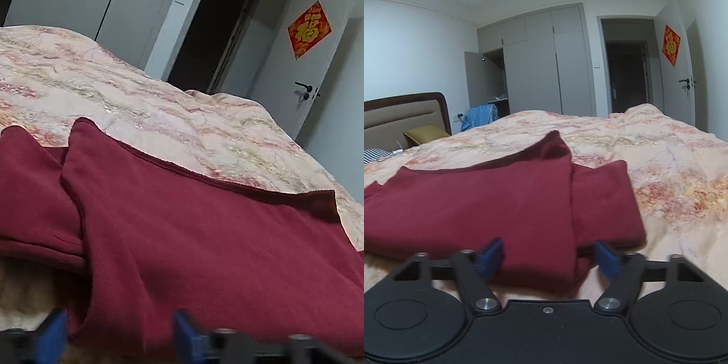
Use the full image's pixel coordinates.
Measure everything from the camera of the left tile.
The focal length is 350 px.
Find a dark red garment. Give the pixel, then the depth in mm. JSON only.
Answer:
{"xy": [190, 245], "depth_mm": 248}

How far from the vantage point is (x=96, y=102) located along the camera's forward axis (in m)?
0.648

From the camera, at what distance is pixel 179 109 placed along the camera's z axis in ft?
3.540

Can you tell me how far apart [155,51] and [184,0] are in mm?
544

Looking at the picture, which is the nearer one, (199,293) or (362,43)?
(199,293)

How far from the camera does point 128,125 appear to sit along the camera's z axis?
598mm

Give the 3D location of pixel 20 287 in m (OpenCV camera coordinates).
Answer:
(-0.093, 0.060, 0.178)

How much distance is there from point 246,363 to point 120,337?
0.095 metres

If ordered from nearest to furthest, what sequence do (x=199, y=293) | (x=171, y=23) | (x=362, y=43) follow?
1. (x=199, y=293)
2. (x=362, y=43)
3. (x=171, y=23)

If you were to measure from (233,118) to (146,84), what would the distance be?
37.6 centimetres

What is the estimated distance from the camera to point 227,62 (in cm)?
428.9

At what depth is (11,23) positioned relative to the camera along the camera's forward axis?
2.558 meters

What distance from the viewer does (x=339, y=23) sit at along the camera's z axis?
2237 millimetres

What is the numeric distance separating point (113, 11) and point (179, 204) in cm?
285.7

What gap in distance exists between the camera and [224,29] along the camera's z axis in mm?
4212

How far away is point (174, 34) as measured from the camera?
2.868 meters

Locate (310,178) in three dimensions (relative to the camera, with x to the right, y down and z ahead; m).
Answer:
(0.342, -0.018, 0.884)

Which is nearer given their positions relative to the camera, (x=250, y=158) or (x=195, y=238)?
(x=195, y=238)
